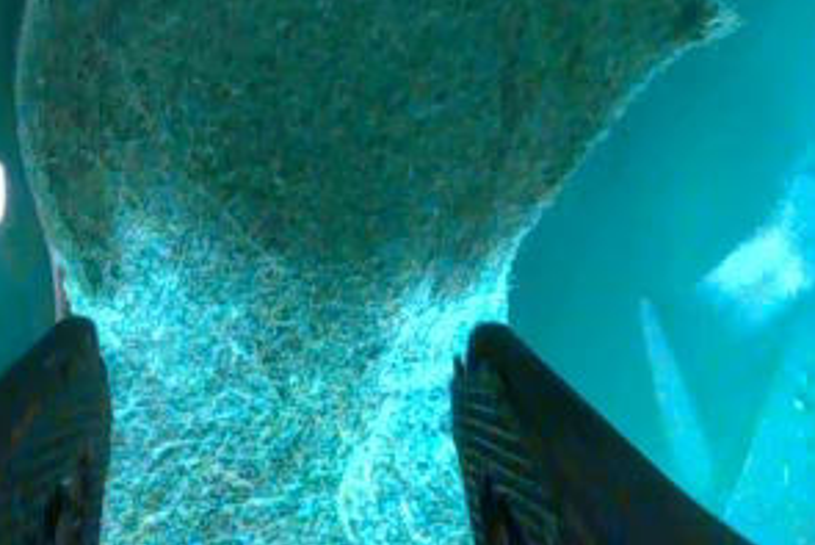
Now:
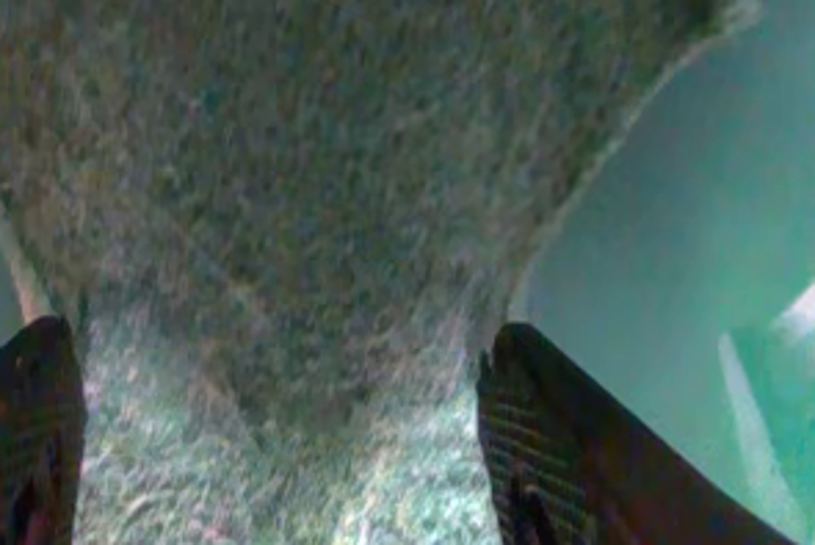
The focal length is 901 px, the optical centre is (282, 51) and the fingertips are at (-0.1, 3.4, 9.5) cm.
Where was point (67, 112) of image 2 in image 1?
[116, 95]
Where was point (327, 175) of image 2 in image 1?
[355, 158]
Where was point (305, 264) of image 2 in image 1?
[331, 236]
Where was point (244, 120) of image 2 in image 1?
[281, 107]
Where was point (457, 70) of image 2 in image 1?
[473, 67]
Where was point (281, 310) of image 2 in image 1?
[307, 277]
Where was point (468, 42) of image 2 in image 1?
[484, 43]
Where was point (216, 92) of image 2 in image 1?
[257, 81]
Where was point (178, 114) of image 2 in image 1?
[220, 100]
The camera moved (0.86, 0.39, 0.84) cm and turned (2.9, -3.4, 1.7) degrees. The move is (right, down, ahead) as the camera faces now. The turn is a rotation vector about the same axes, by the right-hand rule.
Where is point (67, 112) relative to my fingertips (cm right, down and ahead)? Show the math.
In image 1: (116, 95)
Lens distortion: small
With the camera's turn undone = (116, 95) rotated by (-2.9, 3.4, -1.7) degrees = (172, 144)
Disparity in x = 172 - 67 = 105 px
Pixels from centre = 172 - 282 = -110 px
Depth = (focal length · move right - pixels from centre · move ahead) / disparity = (901 · 0.86 - (-110) · 0.84) / 105 = (774.86 - (-92.4)) / 105 = 867.26 / 105 = 8.3 cm
Right of the camera = (x - centre x) · depth / focal length = (67 - 282) · 8.3 / 901 = -2.0 cm
Down from the camera = (y - centre y) · depth / focal length = (112 - 51) · 8.3 / 901 = 0.6 cm
From the fingertips = (right, down, depth) - fingertips = (-2.0, 0.6, 8.3) - (-0.1, 3.4, 9.5) = (-1.9, -2.8, -1.2) cm
If I closed now, would that point be between the fingertips? no
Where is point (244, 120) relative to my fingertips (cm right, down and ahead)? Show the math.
In image 1: (281, 107)
Lens distortion: small
With the camera's turn undone = (281, 107) rotated by (-2.9, 3.4, -1.7) degrees = (337, 152)
Disparity in x = 337 - 244 = 93 px
Pixels from centre = 337 - 282 = 55 px
Depth = (focal length · move right - pixels from centre · move ahead) / disparity = (901 · 0.86 - 55 · 0.84) / 93 = (774.86 - 46.2) / 93 = 728.66 / 93 = 7.8 cm
Right of the camera = (x - centre x) · depth / focal length = (244 - 282) · 7.8 / 901 = -0.3 cm
Down from the camera = (y - centre y) · depth / focal length = (120 - 51) · 7.8 / 901 = 0.6 cm
From the fingertips = (right, down, depth) - fingertips = (-0.3, 0.6, 7.8) - (-0.1, 3.4, 9.5) = (-0.2, -2.8, -1.7) cm
If I closed now, would that point be between the fingertips? no
